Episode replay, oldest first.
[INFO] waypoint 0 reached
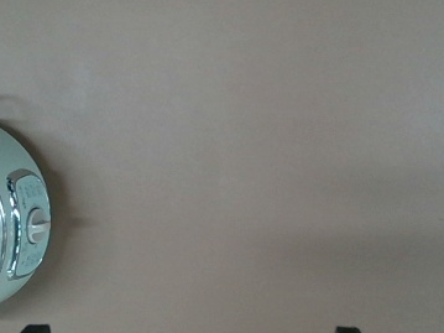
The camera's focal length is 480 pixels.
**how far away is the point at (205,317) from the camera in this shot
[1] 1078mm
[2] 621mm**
[2]

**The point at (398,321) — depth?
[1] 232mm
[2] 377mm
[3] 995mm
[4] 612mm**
[4]

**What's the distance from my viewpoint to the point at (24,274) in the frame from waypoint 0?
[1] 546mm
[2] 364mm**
[1]

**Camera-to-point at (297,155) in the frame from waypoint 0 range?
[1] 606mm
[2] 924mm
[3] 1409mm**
[1]

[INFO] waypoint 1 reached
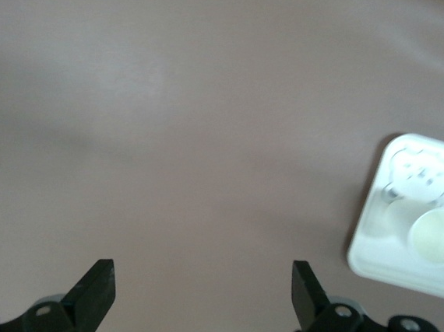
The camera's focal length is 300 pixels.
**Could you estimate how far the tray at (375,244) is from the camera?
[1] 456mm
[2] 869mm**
[1]

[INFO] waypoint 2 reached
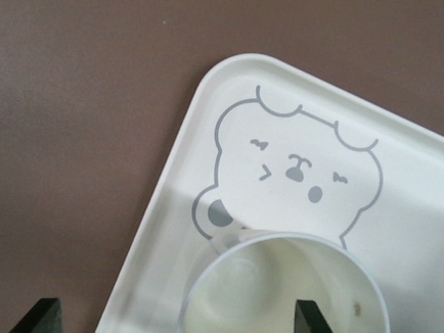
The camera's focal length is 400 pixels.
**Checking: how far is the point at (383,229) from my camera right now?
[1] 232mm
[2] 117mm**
[1]

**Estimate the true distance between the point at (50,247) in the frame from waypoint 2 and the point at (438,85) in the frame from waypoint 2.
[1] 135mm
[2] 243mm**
[2]

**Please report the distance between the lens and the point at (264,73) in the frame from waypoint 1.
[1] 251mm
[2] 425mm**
[2]

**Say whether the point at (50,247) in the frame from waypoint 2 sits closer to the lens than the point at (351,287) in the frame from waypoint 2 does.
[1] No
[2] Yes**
[1]

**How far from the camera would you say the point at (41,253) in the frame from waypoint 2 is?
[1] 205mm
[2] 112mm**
[1]

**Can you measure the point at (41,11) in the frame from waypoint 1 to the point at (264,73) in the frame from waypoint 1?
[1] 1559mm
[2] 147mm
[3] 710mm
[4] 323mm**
[4]

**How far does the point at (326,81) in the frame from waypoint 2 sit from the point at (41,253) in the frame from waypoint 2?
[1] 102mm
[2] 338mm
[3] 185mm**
[3]

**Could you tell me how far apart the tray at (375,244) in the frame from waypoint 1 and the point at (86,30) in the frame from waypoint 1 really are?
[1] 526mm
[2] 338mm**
[1]

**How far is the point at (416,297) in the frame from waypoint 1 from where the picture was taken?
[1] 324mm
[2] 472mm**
[2]

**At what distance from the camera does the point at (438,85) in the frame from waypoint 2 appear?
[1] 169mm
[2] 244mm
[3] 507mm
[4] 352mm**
[2]

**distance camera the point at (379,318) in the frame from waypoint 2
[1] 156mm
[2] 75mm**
[1]

